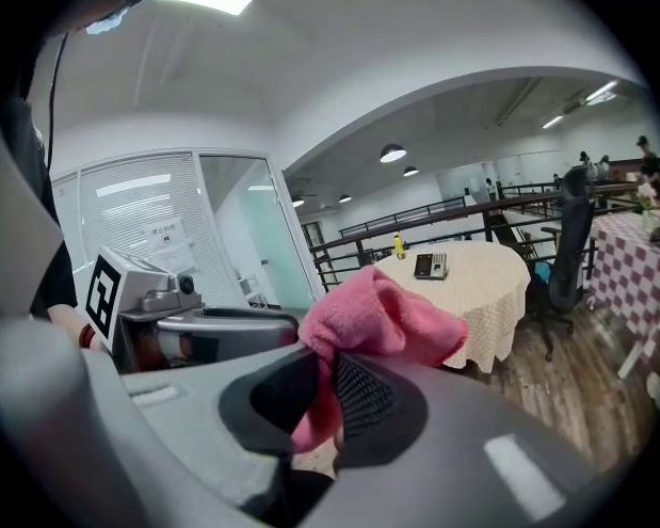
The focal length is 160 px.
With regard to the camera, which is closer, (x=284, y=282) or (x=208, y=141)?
(x=208, y=141)

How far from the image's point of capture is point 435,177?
5297 millimetres

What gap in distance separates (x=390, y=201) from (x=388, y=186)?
66.5 centimetres

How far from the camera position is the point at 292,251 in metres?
2.182

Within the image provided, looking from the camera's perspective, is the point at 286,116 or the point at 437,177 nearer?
the point at 286,116

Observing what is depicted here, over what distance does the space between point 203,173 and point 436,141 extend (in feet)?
23.388

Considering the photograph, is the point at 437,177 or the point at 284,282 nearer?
the point at 284,282

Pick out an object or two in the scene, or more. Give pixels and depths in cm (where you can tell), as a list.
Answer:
- paper notice [168,243]
- bottle [399,245]: 117.9 cm
- office chair [567,260]
- cloth [386,318]

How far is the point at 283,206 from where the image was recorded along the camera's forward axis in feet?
6.536

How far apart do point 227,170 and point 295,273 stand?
1.666 m

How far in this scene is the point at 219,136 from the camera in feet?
4.341

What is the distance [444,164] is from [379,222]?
3.641m

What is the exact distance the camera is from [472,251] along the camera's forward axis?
84.1 centimetres

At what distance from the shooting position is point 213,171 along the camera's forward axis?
1.411 metres

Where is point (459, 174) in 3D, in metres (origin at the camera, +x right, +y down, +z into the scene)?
(5.251, -3.629, 4.947)

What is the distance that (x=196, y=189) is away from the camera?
1.185 m

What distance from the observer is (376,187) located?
6.517 m

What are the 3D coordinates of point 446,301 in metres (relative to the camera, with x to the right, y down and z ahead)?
(0.464, 0.151, 0.552)
